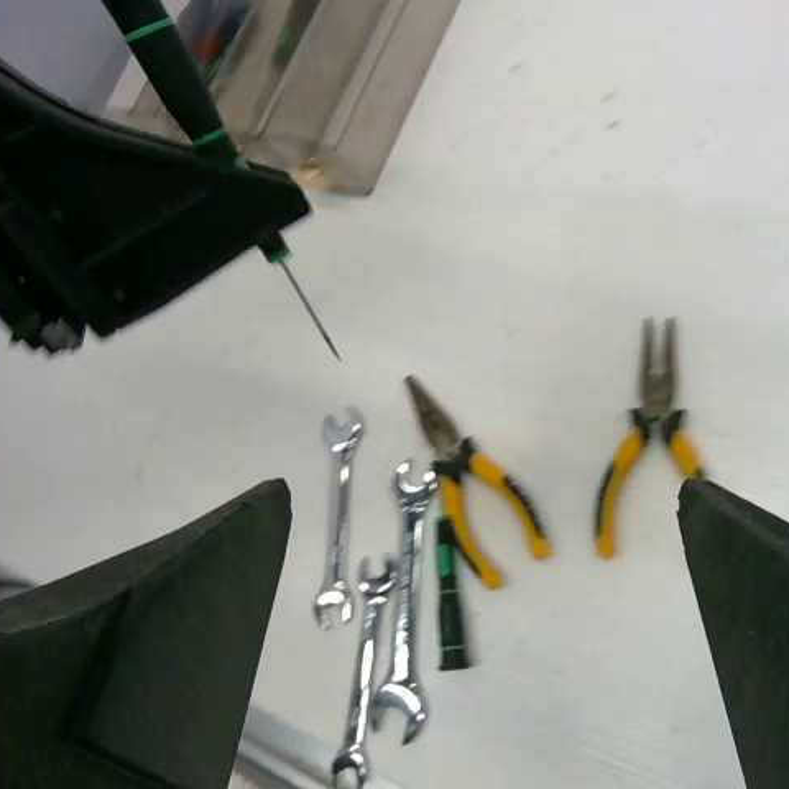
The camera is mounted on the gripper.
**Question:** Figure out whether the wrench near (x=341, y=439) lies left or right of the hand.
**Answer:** Left.

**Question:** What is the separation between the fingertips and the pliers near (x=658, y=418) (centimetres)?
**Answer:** 28.4 centimeters.

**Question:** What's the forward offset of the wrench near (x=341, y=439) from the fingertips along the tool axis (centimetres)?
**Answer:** 22.0 centimeters.

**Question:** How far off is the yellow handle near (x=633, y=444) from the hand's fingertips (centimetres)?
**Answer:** 27.4 centimeters.

